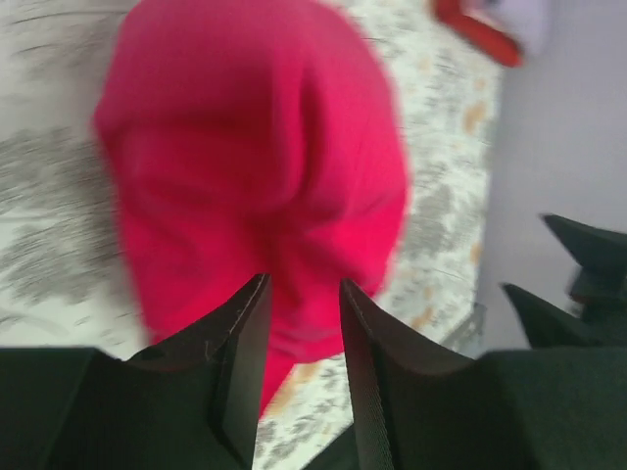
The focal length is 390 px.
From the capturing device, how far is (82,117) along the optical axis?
19.1 centimetres

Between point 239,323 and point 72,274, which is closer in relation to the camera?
point 239,323

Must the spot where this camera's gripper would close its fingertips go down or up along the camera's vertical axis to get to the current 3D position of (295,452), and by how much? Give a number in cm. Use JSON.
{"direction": "down", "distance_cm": 19.6}

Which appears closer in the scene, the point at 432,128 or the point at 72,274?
the point at 72,274

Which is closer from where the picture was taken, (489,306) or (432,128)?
(432,128)

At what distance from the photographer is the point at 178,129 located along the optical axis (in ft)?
0.50

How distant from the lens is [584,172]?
0.59m

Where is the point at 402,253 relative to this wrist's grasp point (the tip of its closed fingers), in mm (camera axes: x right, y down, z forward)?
(118, 0, 318)

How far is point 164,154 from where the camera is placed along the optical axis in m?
0.16

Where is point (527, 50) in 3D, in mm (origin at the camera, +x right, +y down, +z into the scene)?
(316, -268, 540)

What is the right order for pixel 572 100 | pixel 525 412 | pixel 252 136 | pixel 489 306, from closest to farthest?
pixel 525 412, pixel 252 136, pixel 572 100, pixel 489 306

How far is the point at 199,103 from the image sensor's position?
0.14 m

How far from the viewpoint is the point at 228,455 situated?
0.08m

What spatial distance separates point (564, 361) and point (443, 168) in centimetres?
51.4

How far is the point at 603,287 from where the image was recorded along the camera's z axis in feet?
1.20

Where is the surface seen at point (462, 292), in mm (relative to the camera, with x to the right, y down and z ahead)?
(271, 93, 660)

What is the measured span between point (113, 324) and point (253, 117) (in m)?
0.15

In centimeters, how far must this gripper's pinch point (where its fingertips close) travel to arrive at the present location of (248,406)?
5.6

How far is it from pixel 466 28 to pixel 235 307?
1.586 ft

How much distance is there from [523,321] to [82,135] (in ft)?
1.25

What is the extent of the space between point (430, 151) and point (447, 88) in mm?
82

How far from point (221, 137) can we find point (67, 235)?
10.7cm

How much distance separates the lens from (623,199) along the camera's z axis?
1.854ft

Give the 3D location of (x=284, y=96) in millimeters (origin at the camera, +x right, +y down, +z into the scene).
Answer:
(-8, -51, 139)

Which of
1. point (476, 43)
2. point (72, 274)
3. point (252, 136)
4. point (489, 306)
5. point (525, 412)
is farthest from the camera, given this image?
point (489, 306)

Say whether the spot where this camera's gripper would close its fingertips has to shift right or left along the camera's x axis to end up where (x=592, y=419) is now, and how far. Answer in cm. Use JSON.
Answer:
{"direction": "right", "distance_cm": 2.4}

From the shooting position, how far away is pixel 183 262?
0.613 ft
